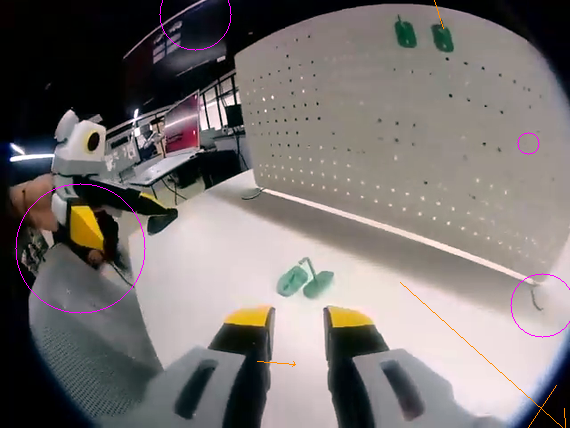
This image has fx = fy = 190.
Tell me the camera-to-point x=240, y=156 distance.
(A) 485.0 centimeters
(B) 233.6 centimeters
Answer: B
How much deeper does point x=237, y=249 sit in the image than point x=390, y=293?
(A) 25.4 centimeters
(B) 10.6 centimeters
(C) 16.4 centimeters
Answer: B
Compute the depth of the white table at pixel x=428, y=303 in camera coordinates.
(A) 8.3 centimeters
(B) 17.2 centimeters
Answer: B
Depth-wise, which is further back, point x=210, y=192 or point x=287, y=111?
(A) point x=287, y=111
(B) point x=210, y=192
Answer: B
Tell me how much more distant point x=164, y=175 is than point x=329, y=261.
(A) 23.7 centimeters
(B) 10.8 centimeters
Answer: A
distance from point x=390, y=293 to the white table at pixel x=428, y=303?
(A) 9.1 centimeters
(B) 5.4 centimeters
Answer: B
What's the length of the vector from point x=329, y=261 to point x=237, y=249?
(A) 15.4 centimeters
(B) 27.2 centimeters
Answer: A
